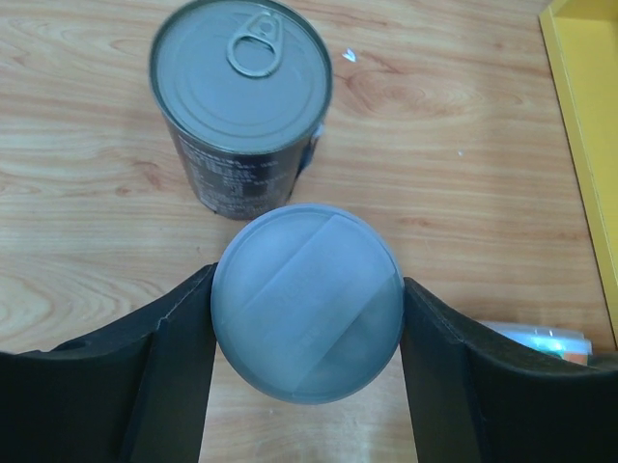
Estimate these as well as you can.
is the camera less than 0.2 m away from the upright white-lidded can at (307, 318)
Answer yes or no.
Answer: Yes
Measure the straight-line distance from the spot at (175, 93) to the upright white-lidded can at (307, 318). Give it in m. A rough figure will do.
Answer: Approximately 0.10 m
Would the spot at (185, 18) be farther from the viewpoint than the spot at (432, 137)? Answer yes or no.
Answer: No
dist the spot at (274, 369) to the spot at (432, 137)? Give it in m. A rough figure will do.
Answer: Approximately 0.23 m
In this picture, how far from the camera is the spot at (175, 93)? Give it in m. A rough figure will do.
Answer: Approximately 0.15 m
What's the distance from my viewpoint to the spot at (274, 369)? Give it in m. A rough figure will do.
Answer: Approximately 0.11 m
